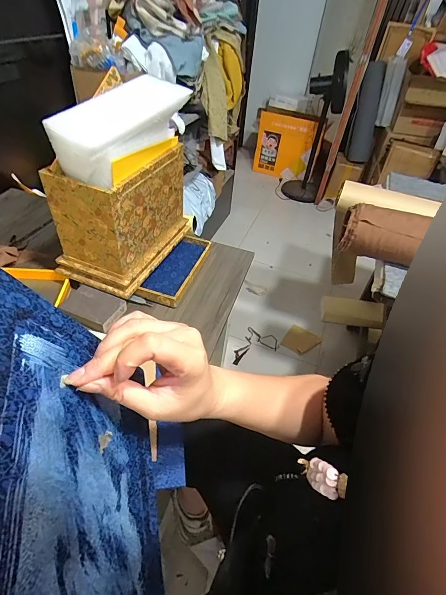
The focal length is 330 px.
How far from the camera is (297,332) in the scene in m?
1.532

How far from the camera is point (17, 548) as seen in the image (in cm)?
16.3

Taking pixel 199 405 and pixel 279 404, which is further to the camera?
pixel 279 404

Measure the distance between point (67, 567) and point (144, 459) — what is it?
0.124 m

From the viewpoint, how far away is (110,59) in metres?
0.962

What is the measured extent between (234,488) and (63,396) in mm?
381

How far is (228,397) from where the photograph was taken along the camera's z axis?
0.324 metres

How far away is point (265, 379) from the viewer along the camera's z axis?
15.72 inches

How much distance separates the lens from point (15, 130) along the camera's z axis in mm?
1066

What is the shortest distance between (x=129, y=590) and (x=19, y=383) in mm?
167

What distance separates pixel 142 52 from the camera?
100.4 centimetres

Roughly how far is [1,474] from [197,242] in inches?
25.00

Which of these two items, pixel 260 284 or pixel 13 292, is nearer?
pixel 13 292

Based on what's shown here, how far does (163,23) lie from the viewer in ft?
3.307

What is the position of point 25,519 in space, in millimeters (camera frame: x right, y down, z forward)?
(-105, 118, 173)

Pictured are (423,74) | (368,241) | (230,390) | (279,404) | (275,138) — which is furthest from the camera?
(275,138)

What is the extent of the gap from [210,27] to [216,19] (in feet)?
0.109

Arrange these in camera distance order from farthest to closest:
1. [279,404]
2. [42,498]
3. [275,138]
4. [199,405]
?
[275,138], [279,404], [199,405], [42,498]

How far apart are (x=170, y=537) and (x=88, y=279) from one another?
82.1 centimetres

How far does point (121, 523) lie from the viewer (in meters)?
0.247

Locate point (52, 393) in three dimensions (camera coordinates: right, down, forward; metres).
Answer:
(-0.118, 0.067, 0.226)

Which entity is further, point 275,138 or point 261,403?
point 275,138

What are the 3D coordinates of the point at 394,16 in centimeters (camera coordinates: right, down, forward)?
(74.5, -121.9, 141.3)
